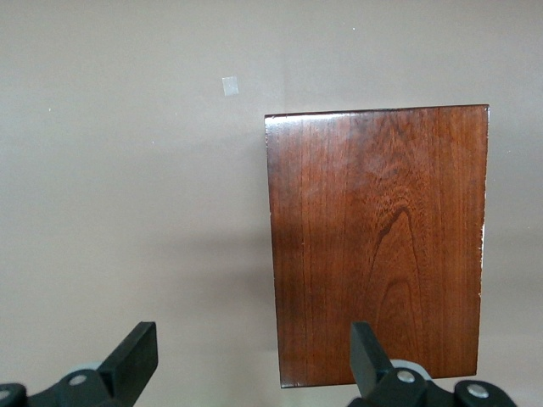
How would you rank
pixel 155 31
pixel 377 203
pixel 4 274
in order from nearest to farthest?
1. pixel 377 203
2. pixel 155 31
3. pixel 4 274

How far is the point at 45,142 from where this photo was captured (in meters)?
0.570

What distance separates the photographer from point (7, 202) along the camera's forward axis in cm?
58.4

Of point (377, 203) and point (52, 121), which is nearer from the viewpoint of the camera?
point (377, 203)

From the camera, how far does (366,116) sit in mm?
368

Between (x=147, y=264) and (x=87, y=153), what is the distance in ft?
0.733

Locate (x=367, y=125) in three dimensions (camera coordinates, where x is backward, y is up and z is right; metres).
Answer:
(-0.370, 0.092, 0.106)

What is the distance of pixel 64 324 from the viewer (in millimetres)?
620

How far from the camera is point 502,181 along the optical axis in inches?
23.49

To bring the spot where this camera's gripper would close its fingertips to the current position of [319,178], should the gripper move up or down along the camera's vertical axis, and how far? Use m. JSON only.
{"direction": "up", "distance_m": 0.095}

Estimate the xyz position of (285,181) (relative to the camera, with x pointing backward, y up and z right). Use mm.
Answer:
(-377, 30, 13)

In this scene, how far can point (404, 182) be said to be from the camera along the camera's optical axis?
0.380 m

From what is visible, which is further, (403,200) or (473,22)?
(473,22)

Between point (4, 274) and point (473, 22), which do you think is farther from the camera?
point (4, 274)

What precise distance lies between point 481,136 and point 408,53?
0.260 metres

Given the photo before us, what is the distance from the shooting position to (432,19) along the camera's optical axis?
0.551 meters

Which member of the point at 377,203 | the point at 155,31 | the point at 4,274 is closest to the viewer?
the point at 377,203

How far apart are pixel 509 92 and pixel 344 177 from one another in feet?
1.380

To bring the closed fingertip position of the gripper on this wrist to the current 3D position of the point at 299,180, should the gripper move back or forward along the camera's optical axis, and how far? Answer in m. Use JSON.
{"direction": "forward", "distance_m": 0.213}

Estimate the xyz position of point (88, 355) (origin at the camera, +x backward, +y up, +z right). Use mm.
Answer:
(-630, -287, -358)

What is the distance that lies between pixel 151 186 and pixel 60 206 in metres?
0.169

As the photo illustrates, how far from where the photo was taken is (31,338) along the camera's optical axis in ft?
2.043

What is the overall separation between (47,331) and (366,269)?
61.1 cm

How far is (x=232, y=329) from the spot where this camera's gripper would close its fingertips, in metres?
0.499

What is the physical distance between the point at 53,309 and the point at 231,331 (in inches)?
13.33

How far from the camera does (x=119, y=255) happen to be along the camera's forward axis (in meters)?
0.602

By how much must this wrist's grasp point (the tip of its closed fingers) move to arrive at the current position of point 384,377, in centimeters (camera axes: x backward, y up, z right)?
(5.7, 0.6, 4.7)
